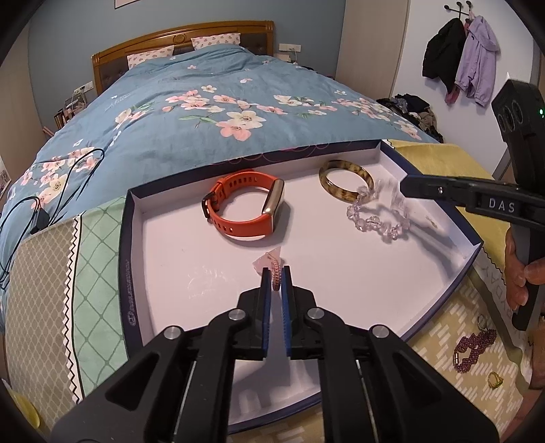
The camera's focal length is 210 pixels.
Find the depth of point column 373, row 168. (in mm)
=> 244
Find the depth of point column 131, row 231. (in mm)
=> 137
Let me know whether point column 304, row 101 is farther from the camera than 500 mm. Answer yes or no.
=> Yes.
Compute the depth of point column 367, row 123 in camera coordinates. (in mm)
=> 564
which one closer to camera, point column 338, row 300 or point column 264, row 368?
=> point column 264, row 368
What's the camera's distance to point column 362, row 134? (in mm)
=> 496
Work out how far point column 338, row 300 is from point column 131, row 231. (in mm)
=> 163
